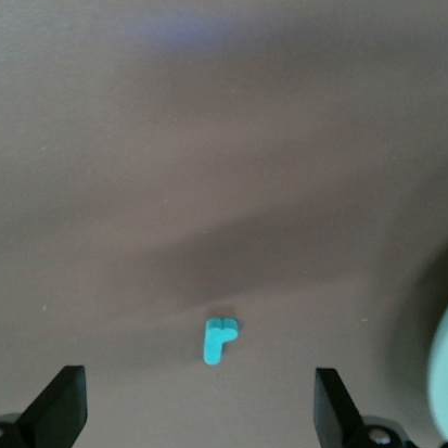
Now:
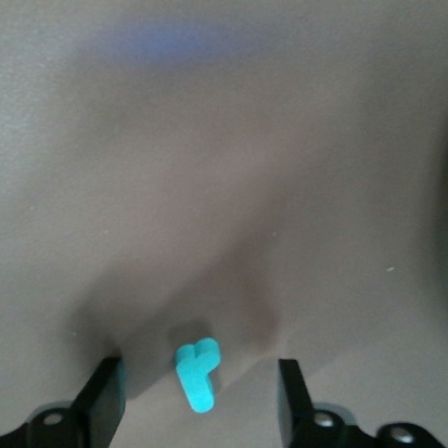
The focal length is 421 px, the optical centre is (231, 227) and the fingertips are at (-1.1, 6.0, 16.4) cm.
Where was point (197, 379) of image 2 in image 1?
[216, 342]
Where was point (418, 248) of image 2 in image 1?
[387, 315]
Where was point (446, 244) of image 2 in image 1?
[405, 320]
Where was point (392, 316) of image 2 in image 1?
[351, 349]
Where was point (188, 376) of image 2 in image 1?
[210, 338]
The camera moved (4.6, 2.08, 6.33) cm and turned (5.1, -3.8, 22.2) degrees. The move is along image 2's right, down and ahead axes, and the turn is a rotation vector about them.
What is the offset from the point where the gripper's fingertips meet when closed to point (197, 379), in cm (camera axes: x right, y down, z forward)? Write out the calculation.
In image 1: (216, 342)
Lens distortion: small
Corrected for the turn = (216, 342) rotated by (-5.1, 3.8, -22.2) degrees = (297, 375)
Disparity in x = 297 - 197 = 100 px
Pixels from centre = 297 - 231 = 66 px
Depth = (focal length × move right - pixels from centre × move ahead) / disparity = (421 × 4.6 - 66 × 6.33) / 100 = (1936.6 - 417.78) / 100 = 1518.82 / 100 = 15.2 cm
Right of the camera = (x - centre x) × depth / focal length = (197 - 231) × 15.2 / 421 = -1.2 cm
Down from the camera = (y - centre y) × depth / focal length = (379 - 227) × 15.2 / 421 = 5.5 cm
From the fingertips = (right, down, depth) - fingertips = (-1.2, 5.5, 15.2) - (-1.1, 6.0, 16.4) = (-0.1, -0.5, -1.2) cm
If I closed now, would that point be between the fingertips? yes
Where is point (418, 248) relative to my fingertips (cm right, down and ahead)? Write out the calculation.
In image 1: (387, 315)
Lens distortion: small
Corrected for the turn = (387, 315) rotated by (-5.1, 3.8, -22.2) degrees = (452, 282)
Disparity in x = 452 - 418 = 34 px
Pixels from centre = 452 - 231 = 221 px
Depth = (focal length × move right - pixels from centre × move ahead) / disparity = (421 × 4.6 - 221 × 6.33) / 34 = (1936.6 - 1398.93) / 34 = 537.67 / 34 = 15.8 cm
Right of the camera = (x - centre x) × depth / focal length = (418 - 231) × 15.8 / 421 = 7.0 cm
Down from the camera = (y - centre y) × depth / focal length = (248 - 227) × 15.8 / 421 = 0.8 cm
From the fingertips = (right, down, depth) - fingertips = (7.0, 0.8, 15.8) - (-1.1, 6.0, 16.4) = (8.1, -5.2, -0.6) cm
If I closed now, would that point be between the fingertips? no
